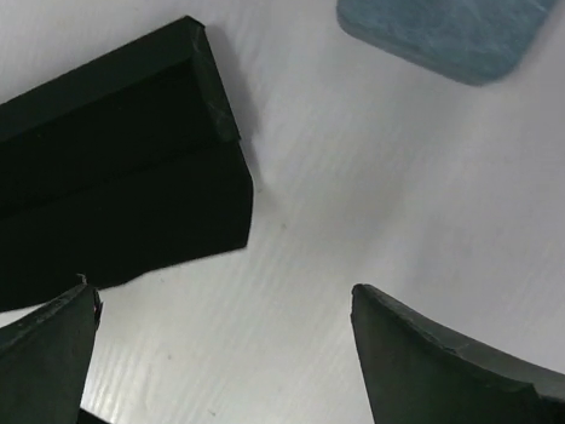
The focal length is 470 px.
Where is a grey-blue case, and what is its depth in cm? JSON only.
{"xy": [462, 13], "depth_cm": 15.2}
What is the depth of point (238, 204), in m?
0.221
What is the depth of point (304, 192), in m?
0.217
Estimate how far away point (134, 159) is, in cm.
22.1
